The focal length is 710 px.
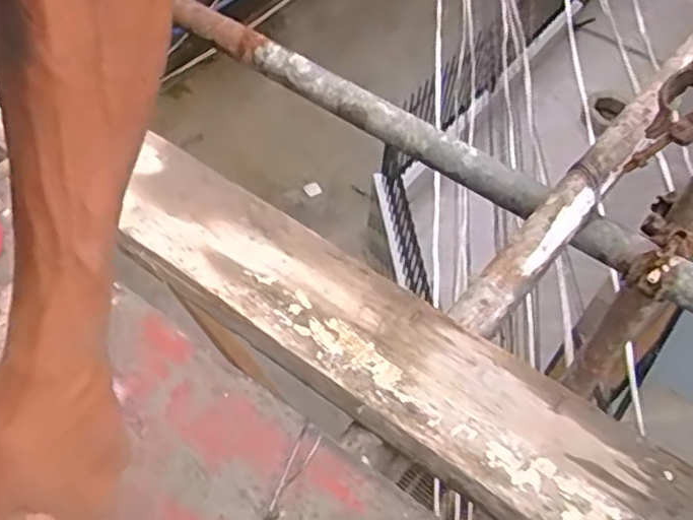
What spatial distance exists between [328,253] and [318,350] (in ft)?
0.35

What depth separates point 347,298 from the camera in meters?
0.63

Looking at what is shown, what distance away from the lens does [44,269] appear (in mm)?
261

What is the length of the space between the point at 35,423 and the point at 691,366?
149.7cm

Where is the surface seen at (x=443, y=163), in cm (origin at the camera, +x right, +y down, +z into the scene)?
(12.3, -12.2, 90.2)

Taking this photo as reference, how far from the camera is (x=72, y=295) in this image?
0.27 m

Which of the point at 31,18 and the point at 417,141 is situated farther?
the point at 417,141

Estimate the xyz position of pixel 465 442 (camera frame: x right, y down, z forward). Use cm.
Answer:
(9.1, 14.0, 55.0)

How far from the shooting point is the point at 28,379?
10.81 inches

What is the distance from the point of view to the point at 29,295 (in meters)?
0.27

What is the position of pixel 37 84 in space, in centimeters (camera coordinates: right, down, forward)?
(-10.5, -6.0, 23.5)

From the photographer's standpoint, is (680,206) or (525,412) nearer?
(525,412)

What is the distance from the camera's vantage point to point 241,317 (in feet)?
2.00

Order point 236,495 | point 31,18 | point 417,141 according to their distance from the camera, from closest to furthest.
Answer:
point 31,18
point 236,495
point 417,141

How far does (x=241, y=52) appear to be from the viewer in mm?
1021

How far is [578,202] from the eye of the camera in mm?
785

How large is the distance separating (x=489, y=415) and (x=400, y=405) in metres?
0.07

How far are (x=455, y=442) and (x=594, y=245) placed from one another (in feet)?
1.26

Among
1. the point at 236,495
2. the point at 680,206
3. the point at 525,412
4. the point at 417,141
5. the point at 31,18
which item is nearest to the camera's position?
the point at 31,18

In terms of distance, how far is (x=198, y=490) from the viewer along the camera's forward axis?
0.50m

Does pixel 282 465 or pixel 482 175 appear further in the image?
pixel 482 175

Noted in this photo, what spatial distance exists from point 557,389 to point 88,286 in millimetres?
430

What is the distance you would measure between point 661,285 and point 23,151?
72.4 cm
